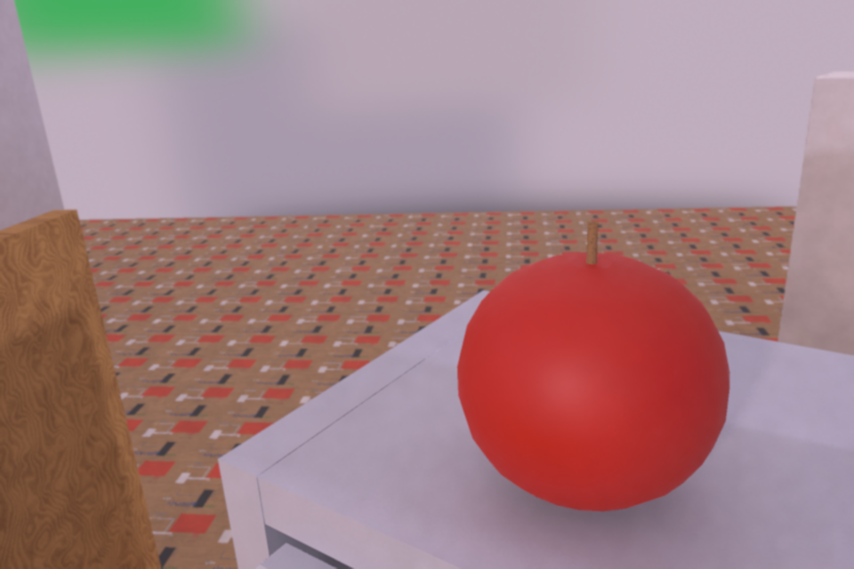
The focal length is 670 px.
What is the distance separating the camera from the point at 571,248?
3830mm

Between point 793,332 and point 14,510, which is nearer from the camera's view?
point 14,510

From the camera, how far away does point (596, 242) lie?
16.2 cm

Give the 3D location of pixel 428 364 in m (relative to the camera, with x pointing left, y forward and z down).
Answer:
(-0.001, 0.255, 0.030)

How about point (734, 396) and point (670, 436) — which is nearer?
point (670, 436)

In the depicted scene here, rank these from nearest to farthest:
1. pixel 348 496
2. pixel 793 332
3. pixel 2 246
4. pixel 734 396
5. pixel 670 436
pixel 670 436
pixel 348 496
pixel 734 396
pixel 2 246
pixel 793 332

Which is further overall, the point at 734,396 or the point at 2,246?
the point at 2,246

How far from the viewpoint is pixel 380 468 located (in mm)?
195

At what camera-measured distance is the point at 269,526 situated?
20.1 centimetres

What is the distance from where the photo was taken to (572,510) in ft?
0.569

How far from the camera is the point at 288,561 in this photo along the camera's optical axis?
0.615 ft

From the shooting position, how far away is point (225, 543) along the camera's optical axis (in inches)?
66.61

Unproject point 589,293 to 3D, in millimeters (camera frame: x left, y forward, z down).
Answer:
(-37, 152, 2)

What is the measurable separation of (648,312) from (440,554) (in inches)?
2.95

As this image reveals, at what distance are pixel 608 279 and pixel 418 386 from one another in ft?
0.334

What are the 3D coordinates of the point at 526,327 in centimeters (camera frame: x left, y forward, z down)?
(-2.2, 15.2, 1.0)

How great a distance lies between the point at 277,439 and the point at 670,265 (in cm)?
351.8

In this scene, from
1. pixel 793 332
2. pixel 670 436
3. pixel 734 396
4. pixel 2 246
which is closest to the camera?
pixel 670 436

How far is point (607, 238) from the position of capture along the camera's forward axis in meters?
3.972

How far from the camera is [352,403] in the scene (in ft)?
0.754

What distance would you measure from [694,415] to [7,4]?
494.5cm

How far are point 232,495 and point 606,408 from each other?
12.1 centimetres

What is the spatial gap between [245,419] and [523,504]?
7.238ft
